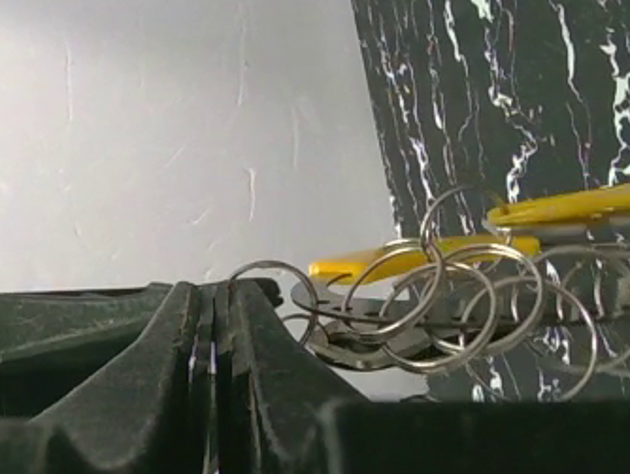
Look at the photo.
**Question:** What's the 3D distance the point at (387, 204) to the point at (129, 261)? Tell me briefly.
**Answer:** Approximately 11.6 in.

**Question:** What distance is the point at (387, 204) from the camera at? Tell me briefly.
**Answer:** About 33.5 in.

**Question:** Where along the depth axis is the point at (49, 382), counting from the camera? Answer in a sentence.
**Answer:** Its depth is about 8.0 in.

